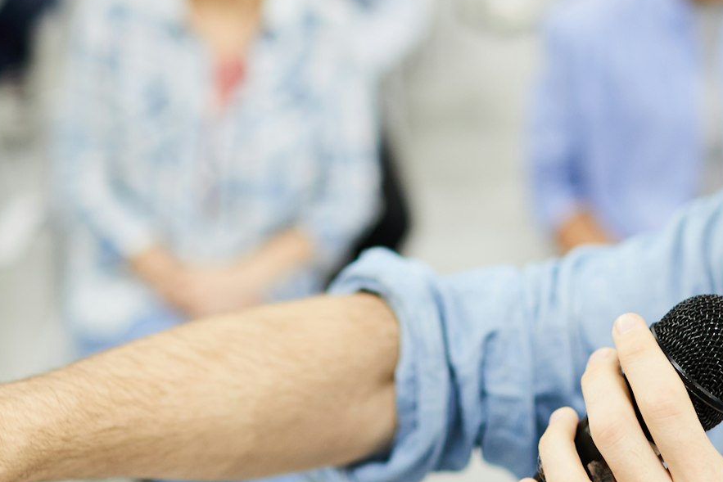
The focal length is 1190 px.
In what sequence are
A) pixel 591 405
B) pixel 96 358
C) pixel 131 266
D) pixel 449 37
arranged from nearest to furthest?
pixel 591 405
pixel 96 358
pixel 131 266
pixel 449 37

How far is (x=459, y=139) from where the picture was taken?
3.45 m

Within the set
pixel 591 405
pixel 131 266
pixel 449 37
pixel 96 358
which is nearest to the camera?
pixel 591 405

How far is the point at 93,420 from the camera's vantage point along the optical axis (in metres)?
0.81

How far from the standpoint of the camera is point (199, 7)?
2.14m

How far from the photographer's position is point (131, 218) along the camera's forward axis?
2075 mm

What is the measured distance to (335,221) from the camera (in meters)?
2.06

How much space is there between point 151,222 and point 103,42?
323 mm

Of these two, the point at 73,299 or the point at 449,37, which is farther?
the point at 449,37

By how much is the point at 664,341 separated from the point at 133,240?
56.6 inches

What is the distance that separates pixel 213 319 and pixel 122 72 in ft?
4.15

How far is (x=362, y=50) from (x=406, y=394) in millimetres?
1677

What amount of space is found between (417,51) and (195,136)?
1808 mm

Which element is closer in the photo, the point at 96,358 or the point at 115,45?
the point at 96,358

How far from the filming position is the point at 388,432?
36.7 inches

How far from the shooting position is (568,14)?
2.09m

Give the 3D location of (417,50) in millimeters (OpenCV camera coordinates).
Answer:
(180, -608, 3762)

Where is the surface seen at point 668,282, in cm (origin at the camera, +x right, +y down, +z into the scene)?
(24, 3, 92)

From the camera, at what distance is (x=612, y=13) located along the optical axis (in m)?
2.07

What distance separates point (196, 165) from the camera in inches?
82.8

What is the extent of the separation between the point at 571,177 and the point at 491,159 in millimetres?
1203

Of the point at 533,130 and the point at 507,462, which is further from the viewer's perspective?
the point at 533,130

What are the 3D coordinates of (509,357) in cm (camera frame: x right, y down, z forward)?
(11, 9, 92)
